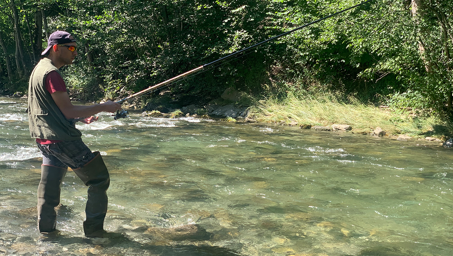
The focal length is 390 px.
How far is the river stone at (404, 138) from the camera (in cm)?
948.4
